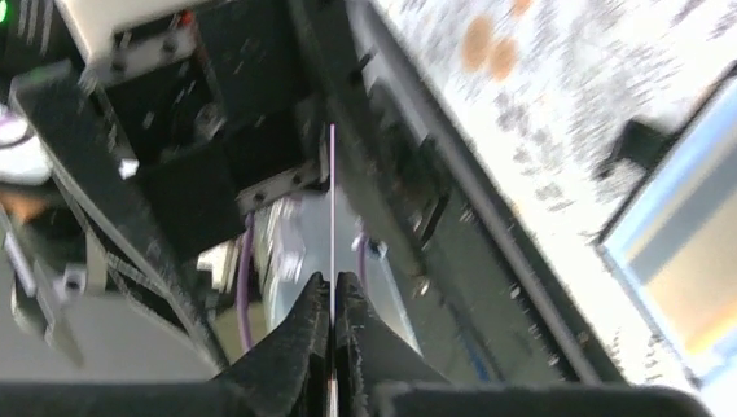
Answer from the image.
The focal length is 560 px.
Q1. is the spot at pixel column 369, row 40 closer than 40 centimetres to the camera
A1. No.

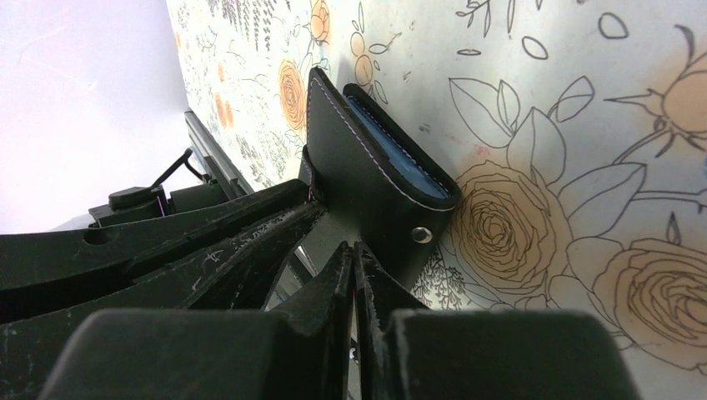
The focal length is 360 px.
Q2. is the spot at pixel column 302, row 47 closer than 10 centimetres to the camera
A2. No.

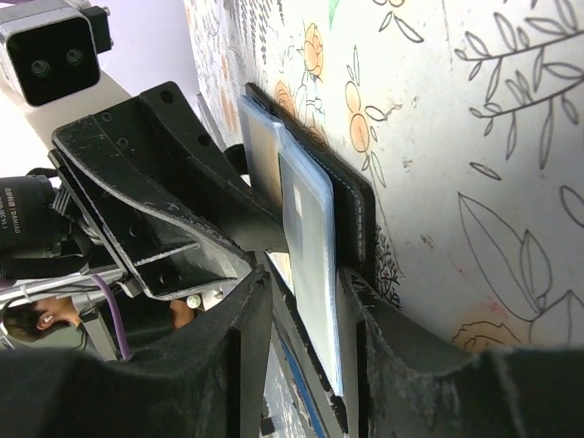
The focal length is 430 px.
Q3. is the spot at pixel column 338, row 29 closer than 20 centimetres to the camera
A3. Yes.

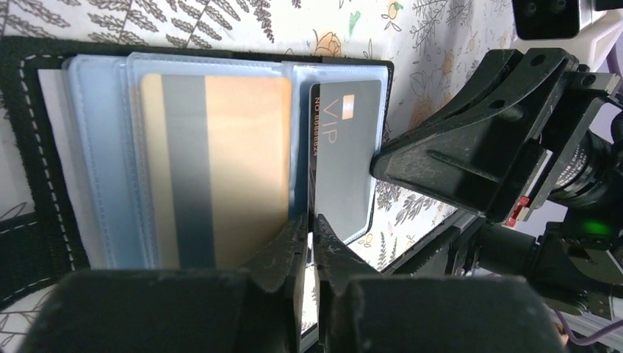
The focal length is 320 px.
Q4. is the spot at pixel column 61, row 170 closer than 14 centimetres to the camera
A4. Yes.

